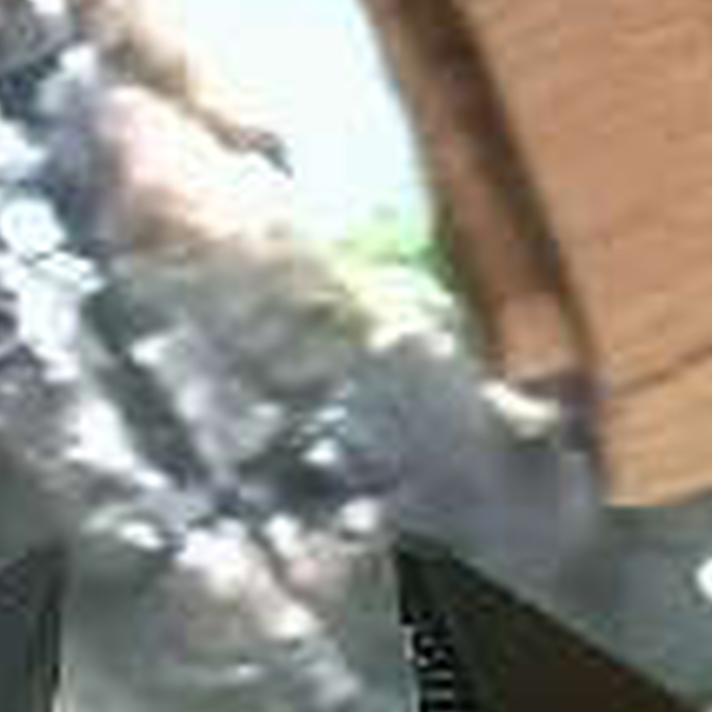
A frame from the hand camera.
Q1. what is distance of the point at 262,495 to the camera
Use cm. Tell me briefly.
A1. In this image, the depth of the point at 262,495 is roughly 32.1 cm.

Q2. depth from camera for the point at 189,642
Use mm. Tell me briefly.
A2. In this image, the depth of the point at 189,642 is roughly 321 mm.

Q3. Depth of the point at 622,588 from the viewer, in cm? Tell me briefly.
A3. The distance between the lens and the point at 622,588 is 35.3 cm.

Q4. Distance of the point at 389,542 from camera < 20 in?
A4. Yes

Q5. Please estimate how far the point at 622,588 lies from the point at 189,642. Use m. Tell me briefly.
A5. The straight-line distance between the point at 622,588 and the point at 189,642 is 0.096 m.

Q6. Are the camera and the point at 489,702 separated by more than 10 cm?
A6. Yes

